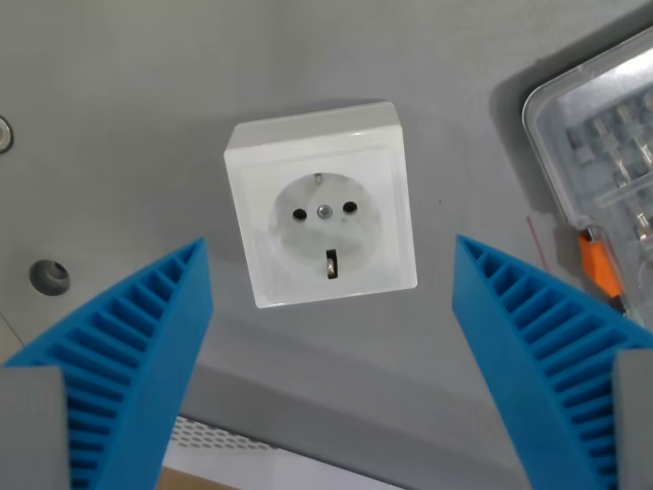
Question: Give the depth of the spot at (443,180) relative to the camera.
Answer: ~26.0 cm

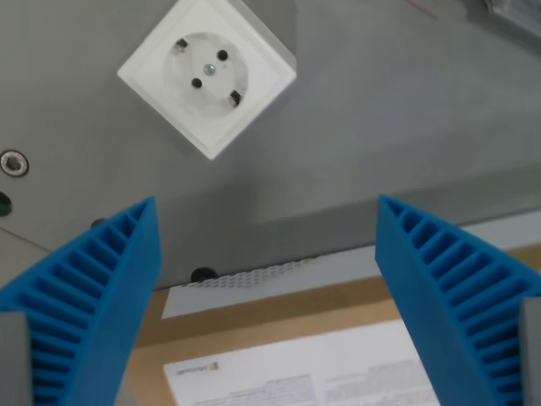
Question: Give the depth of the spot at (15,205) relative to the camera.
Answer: ~34.2 cm

